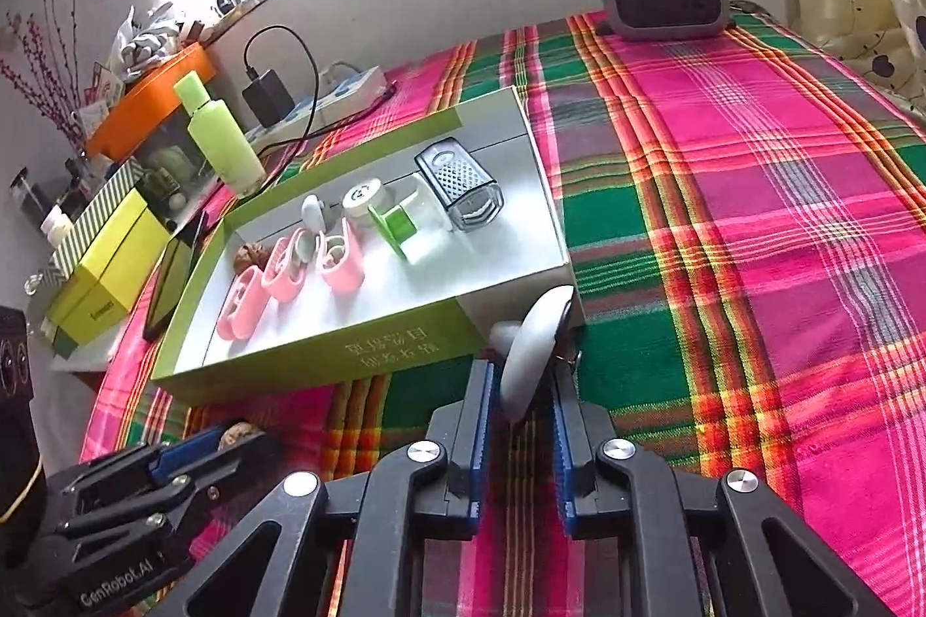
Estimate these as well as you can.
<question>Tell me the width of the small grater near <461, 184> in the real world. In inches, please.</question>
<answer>Roughly 1.0 in.</answer>
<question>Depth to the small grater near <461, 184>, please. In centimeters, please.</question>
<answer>Roughly 18.9 cm.</answer>
